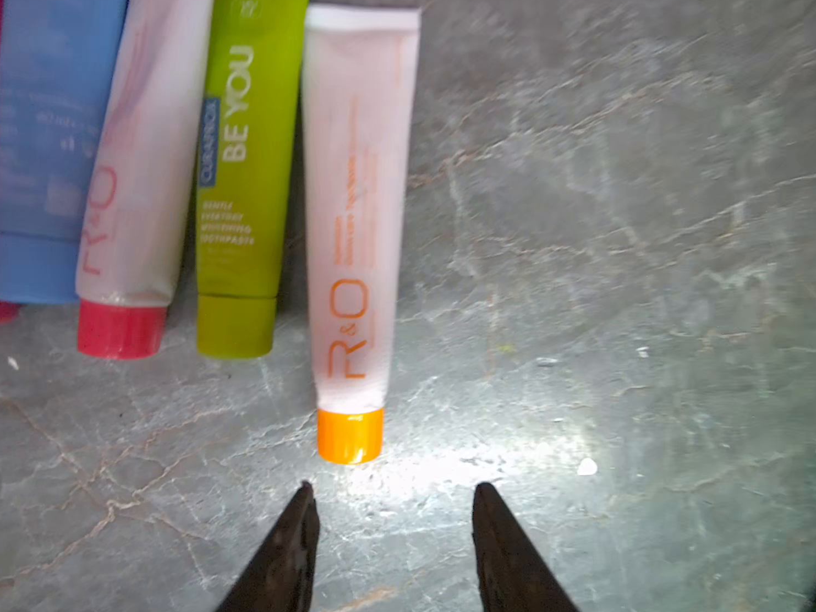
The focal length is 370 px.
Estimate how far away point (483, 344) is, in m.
0.173
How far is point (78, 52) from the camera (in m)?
0.133
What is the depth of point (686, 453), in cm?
18.5
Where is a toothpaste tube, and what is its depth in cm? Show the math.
Position in the image: (356, 223)
Edge pixels: (336, 463), (364, 7)
Span in pixels = sqrt((364 - 336)^2 + (463 - 7)^2) = 457 px
Real span ≈ 17.5 cm
Distance from the camera = focal length * real span / span in pixels = 370 * 17.5 / 457 = 14.2 cm
